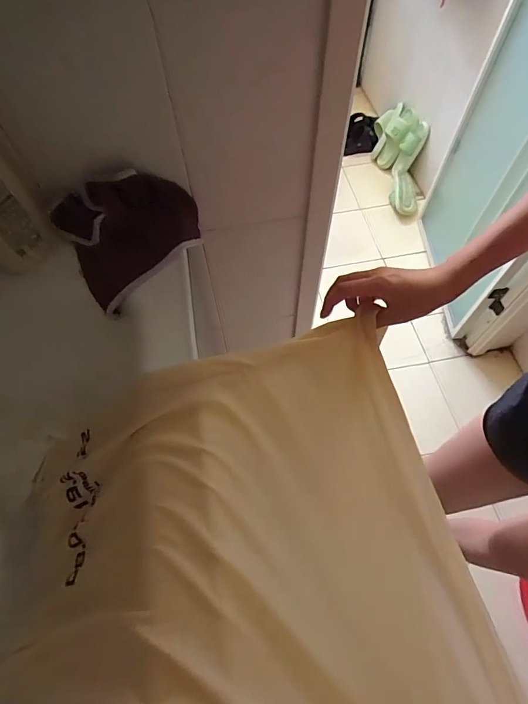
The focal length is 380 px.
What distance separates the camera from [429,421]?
1.345 meters

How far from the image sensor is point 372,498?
372mm

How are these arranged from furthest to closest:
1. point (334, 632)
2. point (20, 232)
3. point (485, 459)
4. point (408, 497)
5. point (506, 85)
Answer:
point (506, 85), point (485, 459), point (20, 232), point (408, 497), point (334, 632)

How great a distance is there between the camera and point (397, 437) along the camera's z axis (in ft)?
1.327

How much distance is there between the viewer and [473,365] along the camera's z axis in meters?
1.323

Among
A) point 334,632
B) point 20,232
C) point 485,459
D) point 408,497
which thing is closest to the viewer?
point 334,632

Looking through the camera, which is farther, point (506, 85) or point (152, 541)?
point (506, 85)

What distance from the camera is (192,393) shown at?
38.9 cm

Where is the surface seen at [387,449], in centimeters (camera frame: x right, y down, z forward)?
(13.0, 10.2, 39.6)

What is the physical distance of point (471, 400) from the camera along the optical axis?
1.326 m

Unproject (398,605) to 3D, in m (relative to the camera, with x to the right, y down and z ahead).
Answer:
(0.117, 0.221, 0.327)

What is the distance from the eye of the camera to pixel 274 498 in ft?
1.202

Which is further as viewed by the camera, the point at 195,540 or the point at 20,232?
the point at 20,232

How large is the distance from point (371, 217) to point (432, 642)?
1.548m

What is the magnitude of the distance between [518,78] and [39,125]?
1424 mm

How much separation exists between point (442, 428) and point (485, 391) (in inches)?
7.76

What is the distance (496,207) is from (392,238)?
56.4cm

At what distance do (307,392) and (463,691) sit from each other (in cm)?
27.2

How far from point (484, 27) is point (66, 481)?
1.761 m

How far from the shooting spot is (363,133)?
1803mm

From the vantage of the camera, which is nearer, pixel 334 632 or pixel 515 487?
pixel 334 632

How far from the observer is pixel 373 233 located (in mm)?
1563

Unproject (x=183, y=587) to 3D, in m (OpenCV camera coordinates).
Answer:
(-0.068, 0.197, 0.315)
